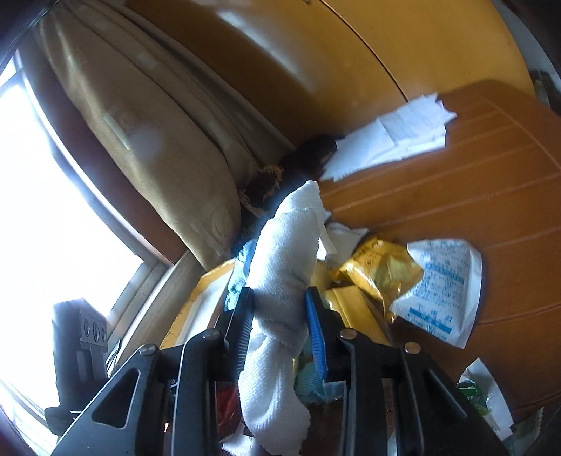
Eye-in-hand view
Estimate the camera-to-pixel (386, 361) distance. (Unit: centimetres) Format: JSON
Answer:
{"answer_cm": 6.7}
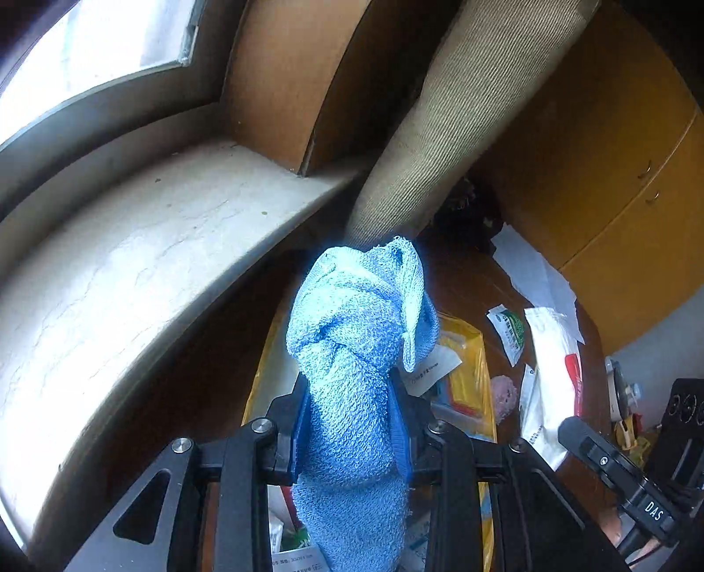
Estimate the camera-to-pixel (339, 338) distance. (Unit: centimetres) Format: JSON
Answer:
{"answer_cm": 10.5}
